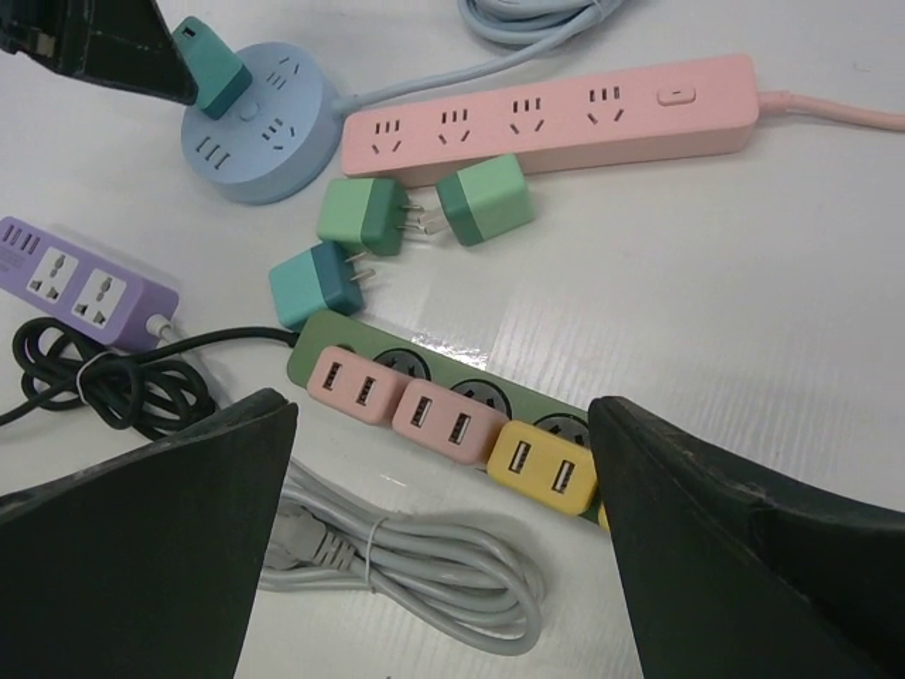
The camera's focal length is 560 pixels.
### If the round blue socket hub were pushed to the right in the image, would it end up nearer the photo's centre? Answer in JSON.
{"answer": "yes"}

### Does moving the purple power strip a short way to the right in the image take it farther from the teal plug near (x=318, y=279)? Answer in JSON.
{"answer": "no"}

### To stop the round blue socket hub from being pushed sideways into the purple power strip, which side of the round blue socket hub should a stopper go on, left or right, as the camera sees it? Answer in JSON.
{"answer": "left"}

